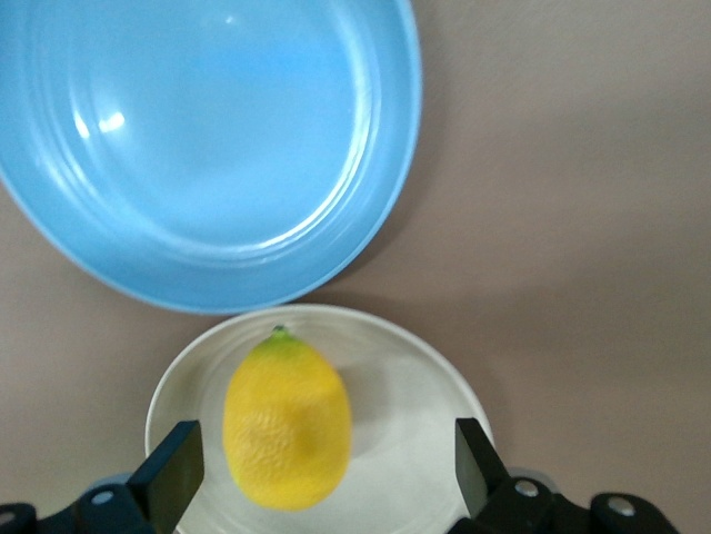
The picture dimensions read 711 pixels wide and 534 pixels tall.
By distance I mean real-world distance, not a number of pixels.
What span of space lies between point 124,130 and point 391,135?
0.132 meters

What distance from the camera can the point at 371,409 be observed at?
0.244 metres

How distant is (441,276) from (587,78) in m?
0.112

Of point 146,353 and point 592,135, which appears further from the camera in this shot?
point 146,353

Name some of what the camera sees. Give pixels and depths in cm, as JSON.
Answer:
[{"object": "beige plate", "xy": [418, 377], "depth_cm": 23.2}, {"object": "lemon", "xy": [287, 422], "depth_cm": 20.0}]

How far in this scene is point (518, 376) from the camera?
9.53 inches

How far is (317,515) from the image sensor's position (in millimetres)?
274

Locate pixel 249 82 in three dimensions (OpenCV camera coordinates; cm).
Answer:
(-5.0, -8.5, 19.5)

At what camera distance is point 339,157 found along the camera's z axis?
0.200m

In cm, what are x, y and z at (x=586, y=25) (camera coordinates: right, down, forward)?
(9.8, -10.5, 18.3)

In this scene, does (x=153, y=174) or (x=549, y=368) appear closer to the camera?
(x=153, y=174)

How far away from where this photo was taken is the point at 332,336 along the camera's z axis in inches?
8.94

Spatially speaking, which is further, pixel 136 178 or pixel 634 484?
pixel 634 484

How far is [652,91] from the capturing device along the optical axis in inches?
7.45

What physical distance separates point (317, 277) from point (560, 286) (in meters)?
0.126

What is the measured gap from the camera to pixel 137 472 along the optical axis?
116 millimetres

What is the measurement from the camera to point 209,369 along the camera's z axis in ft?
0.795

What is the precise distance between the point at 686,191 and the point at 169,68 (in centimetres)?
24.9
